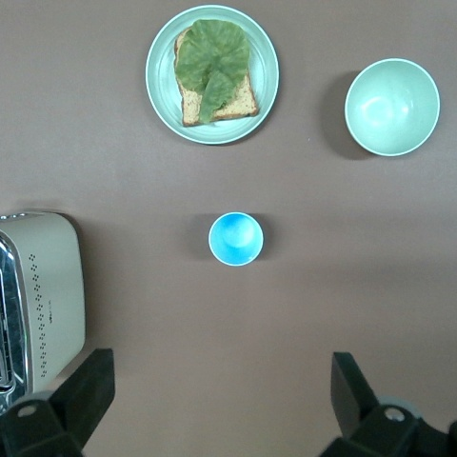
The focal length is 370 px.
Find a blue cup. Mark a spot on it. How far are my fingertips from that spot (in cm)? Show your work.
Where the fingertips would meet: at (223, 372), depth ≈ 16.4 cm
Blue cup: at (236, 233), depth ≈ 59.9 cm
Ahead = object depth - fingertip depth = 59.9 - 16.4 = 43.5 cm
Right of the fingertips ≈ -0.6 cm
Down from the fingertips ≈ -6.0 cm
Distance = √(ahead² + right² + down²) = √(43.5² + (-0.6)² + (-6.0)²) = 43.9 cm
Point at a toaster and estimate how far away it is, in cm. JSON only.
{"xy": [9, 267], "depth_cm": 43.1}
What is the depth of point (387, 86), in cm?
55.1
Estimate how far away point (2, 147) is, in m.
0.587
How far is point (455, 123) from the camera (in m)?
0.572
